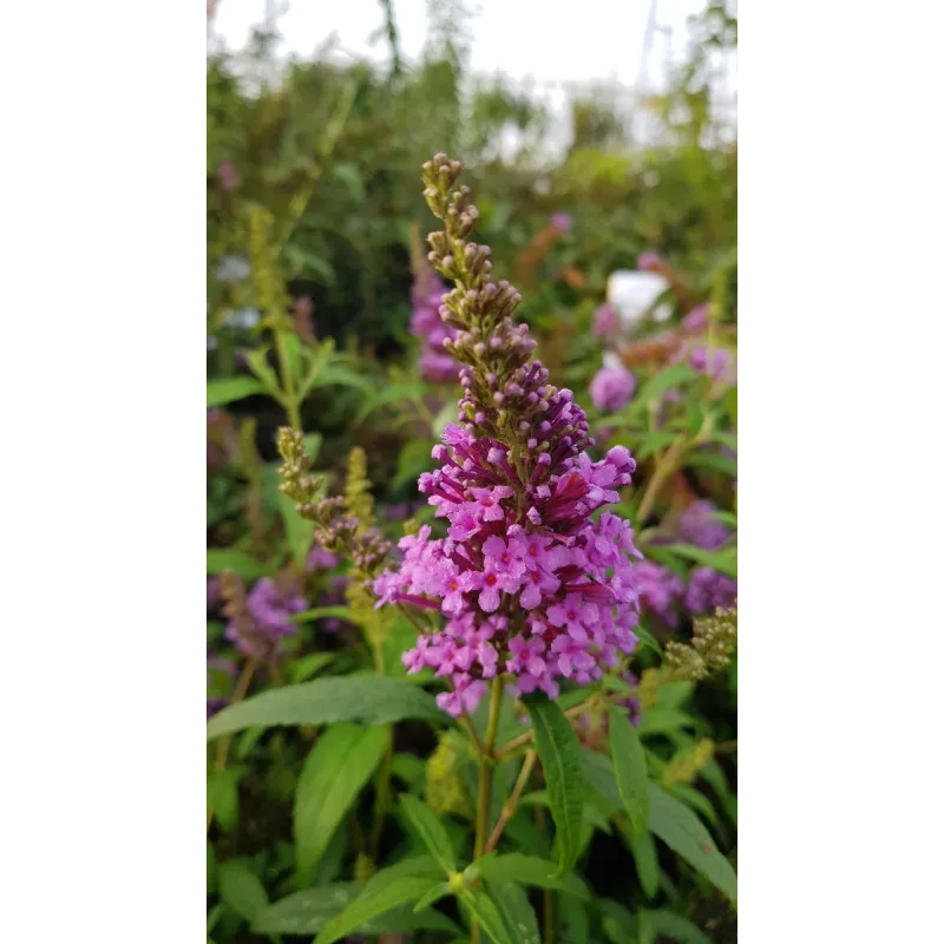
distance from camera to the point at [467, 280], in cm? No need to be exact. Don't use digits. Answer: twenty-five centimetres
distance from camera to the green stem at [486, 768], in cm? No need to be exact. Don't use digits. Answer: thirty-one centimetres
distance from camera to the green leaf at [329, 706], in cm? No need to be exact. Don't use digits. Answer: thirty centimetres
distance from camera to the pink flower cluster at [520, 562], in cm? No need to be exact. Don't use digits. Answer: twenty-six centimetres
